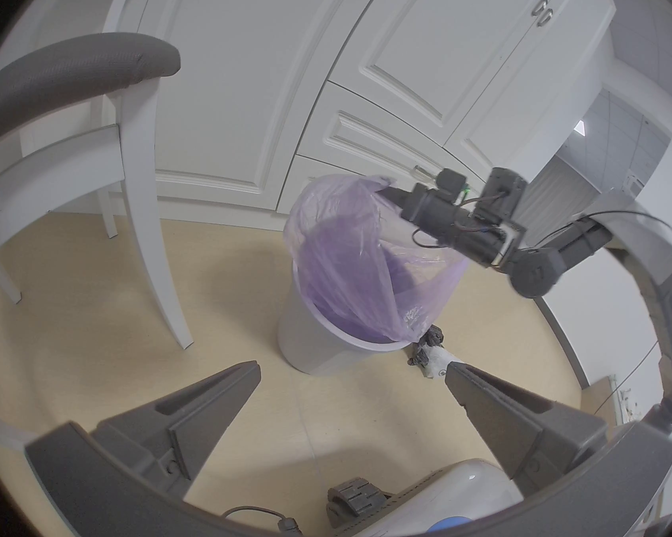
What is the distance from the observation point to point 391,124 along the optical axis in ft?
1.440

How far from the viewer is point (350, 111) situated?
15.56 inches

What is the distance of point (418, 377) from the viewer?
20.06 inches

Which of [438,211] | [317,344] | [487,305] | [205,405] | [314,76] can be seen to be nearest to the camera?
[205,405]

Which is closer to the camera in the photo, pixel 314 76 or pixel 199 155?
pixel 314 76

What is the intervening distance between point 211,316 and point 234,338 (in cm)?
7.0

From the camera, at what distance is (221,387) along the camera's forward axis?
0.217ft

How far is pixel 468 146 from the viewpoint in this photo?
20.90 inches

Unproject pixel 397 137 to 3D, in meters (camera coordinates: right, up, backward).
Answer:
(0.160, 0.349, -0.471)

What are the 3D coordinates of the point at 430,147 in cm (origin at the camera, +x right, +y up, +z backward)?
(27.5, 36.0, -51.2)

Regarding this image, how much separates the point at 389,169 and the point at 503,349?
3.257 feet

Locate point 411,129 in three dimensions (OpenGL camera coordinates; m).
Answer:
(0.193, 0.371, -0.456)

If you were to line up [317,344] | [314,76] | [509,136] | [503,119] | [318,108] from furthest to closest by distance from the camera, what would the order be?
[509,136] > [503,119] > [318,108] > [314,76] > [317,344]

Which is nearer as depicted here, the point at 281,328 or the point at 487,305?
the point at 281,328

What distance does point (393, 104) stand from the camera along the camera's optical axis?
1.297 ft

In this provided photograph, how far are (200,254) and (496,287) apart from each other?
167.7cm

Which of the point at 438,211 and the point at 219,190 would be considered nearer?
the point at 438,211

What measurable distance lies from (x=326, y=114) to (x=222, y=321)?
0.503 meters

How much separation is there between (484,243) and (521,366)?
3.652ft

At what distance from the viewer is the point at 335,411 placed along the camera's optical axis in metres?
0.379

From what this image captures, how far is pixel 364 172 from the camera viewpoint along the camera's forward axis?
21.36 inches

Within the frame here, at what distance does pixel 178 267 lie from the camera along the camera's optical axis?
16.83 inches

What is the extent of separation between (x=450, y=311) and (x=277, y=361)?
705 mm
